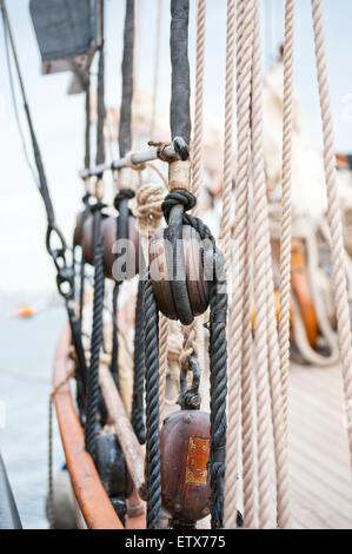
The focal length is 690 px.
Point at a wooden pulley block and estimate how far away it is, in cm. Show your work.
Position in the image: (185, 466)
Edge pixels: (185, 410), (187, 523)
Apparent size = sqrt((187 - 185)^2 + (523 - 410)^2) = 113 px
Real size ≈ 20.5 cm
Depth = focal length * real size / apparent size = 690 * 20.5 / 113 = 125.2 cm
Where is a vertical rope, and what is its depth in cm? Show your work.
Position in the image: (153, 409)
Edge pixels: (148, 277), (155, 527)
Apparent size = sqrt((155 - 148)^2 + (527 - 277)^2) = 250 px
Real size ≈ 40.3 cm
Depth = focal length * real size / apparent size = 690 * 40.3 / 250 = 111.2 cm
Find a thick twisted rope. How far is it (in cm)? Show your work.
Position in the image: (94, 338)
Edge pixels: (92, 456), (99, 202)
Apparent size = sqrt((99 - 92)^2 + (456 - 202)^2) = 254 px
Real size ≈ 66.7 cm
Depth = focal length * real size / apparent size = 690 * 66.7 / 254 = 181.2 cm
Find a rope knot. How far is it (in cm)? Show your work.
Position in the image: (177, 200)
Edge pixels: (161, 208), (193, 196)
Apparent size = sqrt((193 - 161)^2 + (208 - 196)^2) = 34 px
Real size ≈ 5.5 cm
Depth = focal length * real size / apparent size = 690 * 5.5 / 34 = 111.6 cm
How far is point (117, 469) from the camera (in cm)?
180.5
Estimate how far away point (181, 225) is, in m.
1.103
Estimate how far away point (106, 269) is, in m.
1.867
